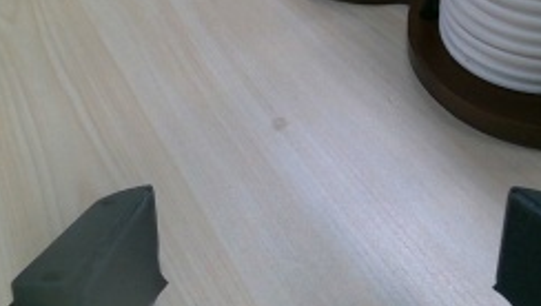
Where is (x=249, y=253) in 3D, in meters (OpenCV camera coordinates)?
(-0.007, 0.034, 0.161)

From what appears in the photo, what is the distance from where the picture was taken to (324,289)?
0.148 meters

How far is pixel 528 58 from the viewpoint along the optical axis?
14.6cm

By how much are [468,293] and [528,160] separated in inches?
2.02

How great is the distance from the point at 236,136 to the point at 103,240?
117 mm

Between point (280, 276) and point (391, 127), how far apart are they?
0.224ft

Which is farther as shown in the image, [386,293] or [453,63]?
[453,63]

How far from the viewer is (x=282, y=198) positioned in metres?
0.170

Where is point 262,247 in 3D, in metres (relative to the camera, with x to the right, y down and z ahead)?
(-0.002, 0.032, 0.161)

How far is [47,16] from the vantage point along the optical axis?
0.274 m

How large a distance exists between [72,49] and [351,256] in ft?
0.595

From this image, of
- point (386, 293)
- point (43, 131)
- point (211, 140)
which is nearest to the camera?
point (386, 293)

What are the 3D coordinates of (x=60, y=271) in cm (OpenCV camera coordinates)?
(-3.0, 1.7, 6.9)

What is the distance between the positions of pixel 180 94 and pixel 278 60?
0.045 meters

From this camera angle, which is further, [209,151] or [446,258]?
[209,151]

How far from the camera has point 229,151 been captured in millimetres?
188

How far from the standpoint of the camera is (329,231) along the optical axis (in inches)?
6.24

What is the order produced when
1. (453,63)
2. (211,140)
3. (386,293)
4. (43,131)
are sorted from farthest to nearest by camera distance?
(43,131), (211,140), (453,63), (386,293)

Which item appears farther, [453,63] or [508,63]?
[453,63]

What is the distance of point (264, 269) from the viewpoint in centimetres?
15.6

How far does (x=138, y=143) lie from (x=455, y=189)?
0.125 meters

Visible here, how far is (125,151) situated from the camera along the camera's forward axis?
0.201 meters

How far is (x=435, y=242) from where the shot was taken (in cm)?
14.8
